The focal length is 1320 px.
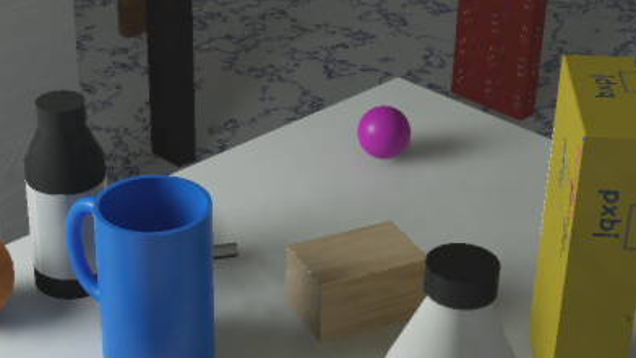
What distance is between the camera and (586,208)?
2.166ft

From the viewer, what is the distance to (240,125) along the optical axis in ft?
9.816

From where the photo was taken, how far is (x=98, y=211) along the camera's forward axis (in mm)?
718

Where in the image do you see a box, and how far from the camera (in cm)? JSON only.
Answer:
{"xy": [593, 242], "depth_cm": 66.9}

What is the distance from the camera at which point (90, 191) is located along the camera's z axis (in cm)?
79.4

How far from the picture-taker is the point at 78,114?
2.552ft

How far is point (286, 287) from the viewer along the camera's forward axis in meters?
0.824

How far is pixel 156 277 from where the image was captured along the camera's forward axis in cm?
71.1

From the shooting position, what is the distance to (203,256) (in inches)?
28.54

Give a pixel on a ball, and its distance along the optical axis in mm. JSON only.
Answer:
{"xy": [383, 132], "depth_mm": 972}
